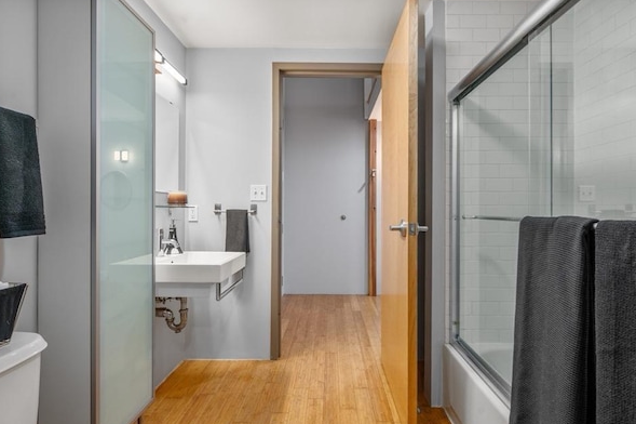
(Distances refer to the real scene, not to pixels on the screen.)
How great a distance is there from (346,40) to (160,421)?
2.49m

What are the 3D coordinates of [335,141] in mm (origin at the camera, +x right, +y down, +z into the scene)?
(214, -864, 4856)

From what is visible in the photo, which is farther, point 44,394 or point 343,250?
point 343,250

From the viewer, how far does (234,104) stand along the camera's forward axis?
281cm

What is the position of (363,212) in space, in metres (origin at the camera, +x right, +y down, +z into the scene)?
(0.56, 0.01, 4.85)

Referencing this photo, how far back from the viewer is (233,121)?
9.24 feet

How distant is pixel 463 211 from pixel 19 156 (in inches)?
74.8

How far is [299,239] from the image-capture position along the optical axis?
16.0 ft

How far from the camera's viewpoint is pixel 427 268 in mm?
2221

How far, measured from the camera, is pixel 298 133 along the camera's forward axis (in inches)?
192

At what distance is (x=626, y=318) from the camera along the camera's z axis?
679 millimetres

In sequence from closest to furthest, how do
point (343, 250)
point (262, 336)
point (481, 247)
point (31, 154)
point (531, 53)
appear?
1. point (31, 154)
2. point (531, 53)
3. point (481, 247)
4. point (262, 336)
5. point (343, 250)

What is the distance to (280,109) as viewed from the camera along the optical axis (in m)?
2.83

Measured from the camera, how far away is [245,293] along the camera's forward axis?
9.13 ft

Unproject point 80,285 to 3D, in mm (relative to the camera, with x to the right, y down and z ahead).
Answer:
(-842, 259, 1417)

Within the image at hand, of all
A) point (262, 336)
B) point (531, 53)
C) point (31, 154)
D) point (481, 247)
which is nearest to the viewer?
point (31, 154)

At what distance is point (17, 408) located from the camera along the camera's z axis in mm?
1065

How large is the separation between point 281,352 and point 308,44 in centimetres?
220

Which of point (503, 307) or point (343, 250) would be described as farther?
point (343, 250)

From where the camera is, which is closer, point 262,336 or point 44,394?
point 44,394

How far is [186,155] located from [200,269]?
1094mm

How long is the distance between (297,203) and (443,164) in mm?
2875

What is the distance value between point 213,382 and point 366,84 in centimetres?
349
